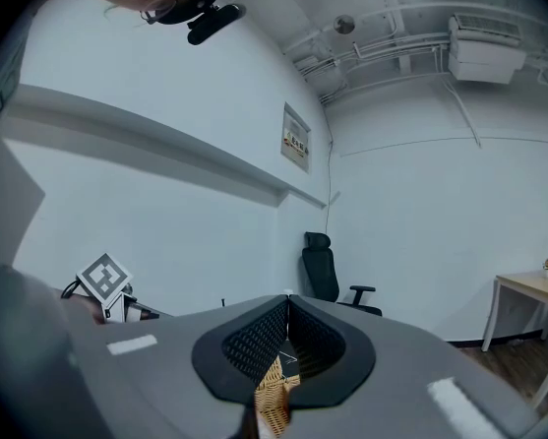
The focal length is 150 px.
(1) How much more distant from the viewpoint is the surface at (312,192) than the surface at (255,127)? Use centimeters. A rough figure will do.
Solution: approximately 48 centimetres
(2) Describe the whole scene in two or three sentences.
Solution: A wide-angle view shows a room with high white walls, exposed pipes along the ceiling and a boxy white unit mounted up high. A dark gripper is in front of a grey surface, holding or hovering over something with a woven, tan look. Further back are an office chair and part of a table, and a square black-and-white marker is on the left.
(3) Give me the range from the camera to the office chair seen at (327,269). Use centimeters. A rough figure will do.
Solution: approximately 122 centimetres
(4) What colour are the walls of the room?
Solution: The walls are white.
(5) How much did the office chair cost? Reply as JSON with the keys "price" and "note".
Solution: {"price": null, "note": "The photo doesn't show what the chair cost, so I can't tell."}
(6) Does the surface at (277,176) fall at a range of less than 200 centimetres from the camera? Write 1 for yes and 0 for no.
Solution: 1
